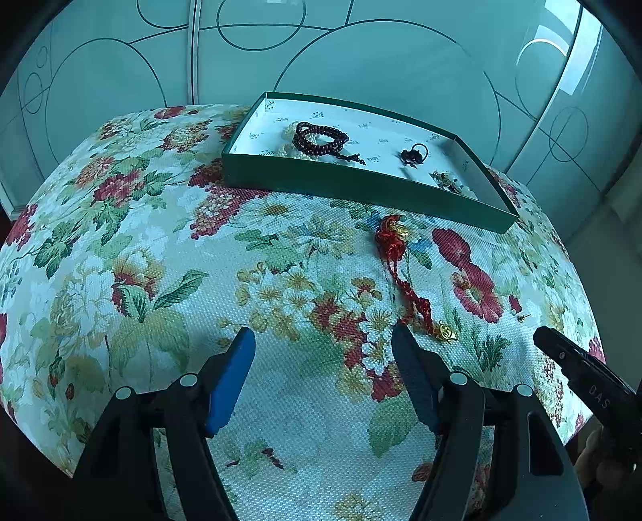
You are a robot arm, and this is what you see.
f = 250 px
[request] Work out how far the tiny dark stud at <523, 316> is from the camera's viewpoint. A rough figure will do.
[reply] 0.18 m
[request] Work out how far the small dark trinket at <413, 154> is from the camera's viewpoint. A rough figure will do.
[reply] 0.29 m
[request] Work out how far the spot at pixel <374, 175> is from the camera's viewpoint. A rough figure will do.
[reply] 0.19 m
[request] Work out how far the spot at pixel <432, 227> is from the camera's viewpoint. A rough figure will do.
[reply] 0.22 m
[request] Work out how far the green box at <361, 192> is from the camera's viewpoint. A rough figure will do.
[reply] 0.21 m
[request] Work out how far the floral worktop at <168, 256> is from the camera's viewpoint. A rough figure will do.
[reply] 0.15 m
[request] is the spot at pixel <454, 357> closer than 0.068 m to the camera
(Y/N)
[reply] N
